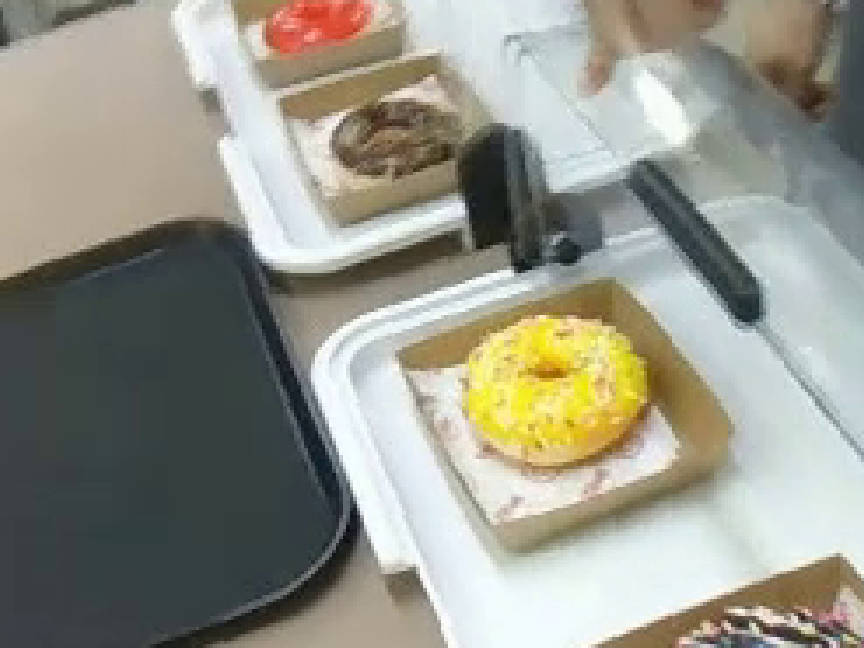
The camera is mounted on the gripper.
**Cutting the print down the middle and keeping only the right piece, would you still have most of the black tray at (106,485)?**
No

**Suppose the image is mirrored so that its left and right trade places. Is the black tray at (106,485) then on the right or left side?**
Right

